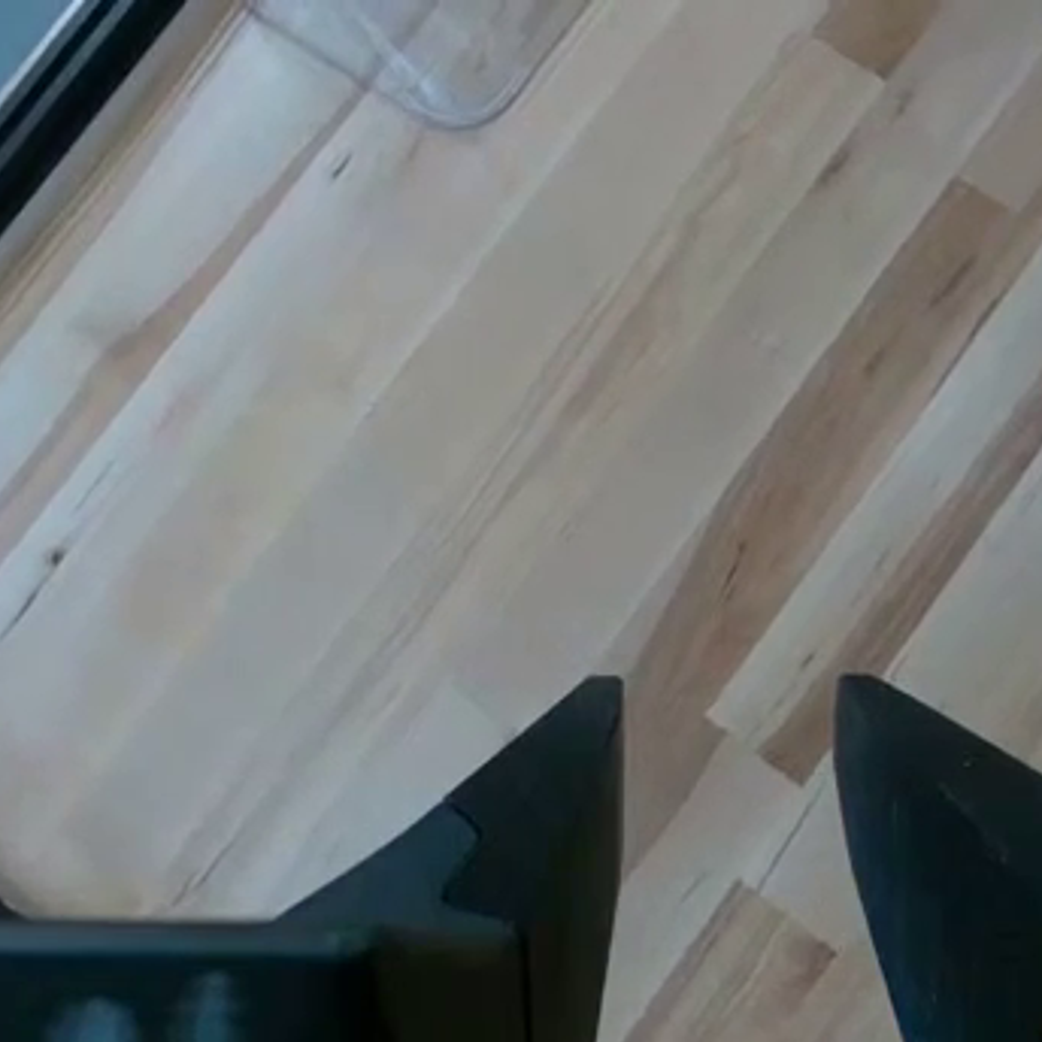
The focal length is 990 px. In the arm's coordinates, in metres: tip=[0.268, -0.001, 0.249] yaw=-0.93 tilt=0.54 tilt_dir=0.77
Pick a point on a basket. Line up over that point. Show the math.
Basket: pixel (419, 46)
Going straight down, the gripper lands at: (737, 730)
Gap right in the image ≈ -0.129 m
Gap up in the image ≈ 0.285 m
Image right, in the arm's axes = (cos(yaw), sin(yaw)) = (cos(-0.93), sin(-0.93)) = (0.598, -0.802)
Image up, in the arm's axes = (-sin(yaw), cos(yaw)) = (0.802, 0.598)
Move = gap right × image right + gap up × image up = -0.129 × (0.598, -0.802) + 0.285 × (0.802, 0.598) = (0.151, 0.274) m
New position = tip + move = (0.268, -0.001) + (0.151, 0.274) = (0.419, 0.273) m
Distance to move = √(0.151² + 0.274²) = 0.313 m
Lined up before moving (within 0.02 m)? 0.313 ≥ 0.02, so no
